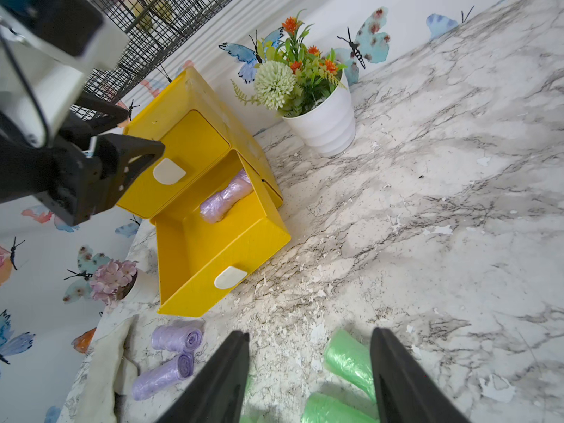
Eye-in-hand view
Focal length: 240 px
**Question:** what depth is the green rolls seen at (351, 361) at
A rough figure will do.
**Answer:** Its depth is about 0.25 meters.

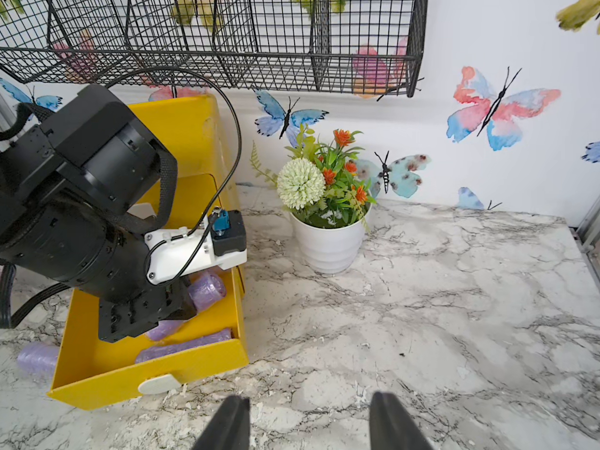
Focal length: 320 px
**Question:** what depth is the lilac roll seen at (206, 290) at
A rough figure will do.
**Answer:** Its depth is about 0.32 meters.

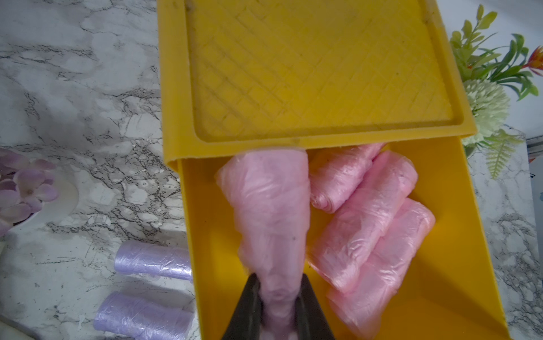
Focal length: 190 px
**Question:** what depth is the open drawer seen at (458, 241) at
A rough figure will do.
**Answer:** Its depth is about 0.14 meters.

